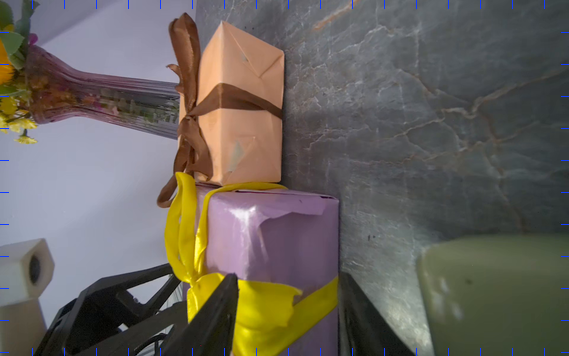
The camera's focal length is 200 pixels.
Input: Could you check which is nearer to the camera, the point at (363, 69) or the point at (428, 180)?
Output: the point at (428, 180)
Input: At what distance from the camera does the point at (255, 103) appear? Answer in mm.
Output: 172 mm
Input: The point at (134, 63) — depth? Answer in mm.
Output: 442 mm
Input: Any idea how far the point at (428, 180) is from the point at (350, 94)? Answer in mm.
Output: 74 mm
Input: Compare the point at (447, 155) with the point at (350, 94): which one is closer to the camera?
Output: the point at (447, 155)
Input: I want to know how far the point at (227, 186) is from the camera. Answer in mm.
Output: 151 mm
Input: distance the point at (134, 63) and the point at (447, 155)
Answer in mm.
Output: 582 mm
